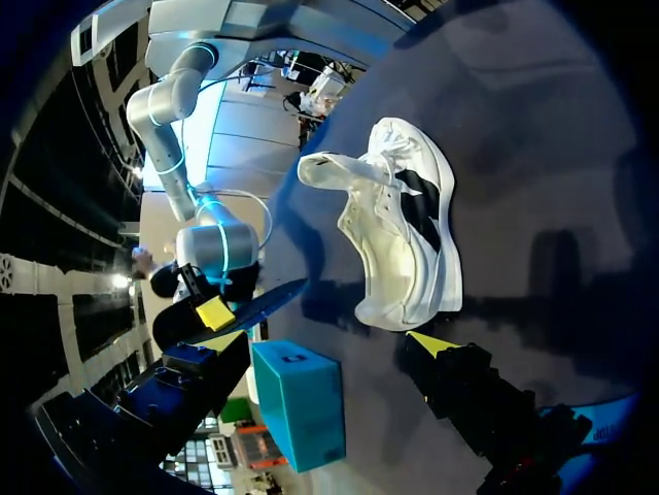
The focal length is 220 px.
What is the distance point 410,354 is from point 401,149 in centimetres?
22.2

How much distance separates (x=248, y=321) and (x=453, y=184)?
0.864ft

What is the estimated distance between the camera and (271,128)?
94.92 inches

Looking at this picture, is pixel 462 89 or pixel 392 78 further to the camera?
pixel 392 78

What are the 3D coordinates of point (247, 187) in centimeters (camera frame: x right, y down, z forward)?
(-85.9, -70.4, 216.0)

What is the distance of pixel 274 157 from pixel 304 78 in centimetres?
108.5

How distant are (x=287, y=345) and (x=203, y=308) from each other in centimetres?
53.0

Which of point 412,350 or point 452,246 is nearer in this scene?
point 412,350

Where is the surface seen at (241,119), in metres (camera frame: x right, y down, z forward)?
(-1.075, -1.667, 2.197)

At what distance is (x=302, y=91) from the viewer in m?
2.33

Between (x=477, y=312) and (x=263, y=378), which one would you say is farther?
(x=263, y=378)

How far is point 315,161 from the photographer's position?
8.05 inches

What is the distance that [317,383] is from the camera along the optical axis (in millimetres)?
406

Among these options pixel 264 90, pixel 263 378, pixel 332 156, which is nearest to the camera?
pixel 332 156

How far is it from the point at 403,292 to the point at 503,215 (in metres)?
0.14

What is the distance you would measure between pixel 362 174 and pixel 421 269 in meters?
0.10

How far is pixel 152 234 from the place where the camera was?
164.9cm

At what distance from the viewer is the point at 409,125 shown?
0.24 m

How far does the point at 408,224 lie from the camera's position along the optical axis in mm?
197

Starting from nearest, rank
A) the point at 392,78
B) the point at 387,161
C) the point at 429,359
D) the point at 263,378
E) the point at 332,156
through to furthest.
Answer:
the point at 429,359 < the point at 332,156 < the point at 387,161 < the point at 392,78 < the point at 263,378

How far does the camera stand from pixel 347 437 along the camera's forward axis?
0.39m

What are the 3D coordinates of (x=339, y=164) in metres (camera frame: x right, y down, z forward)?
(0.010, -0.073, 0.171)

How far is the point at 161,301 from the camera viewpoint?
1758 mm
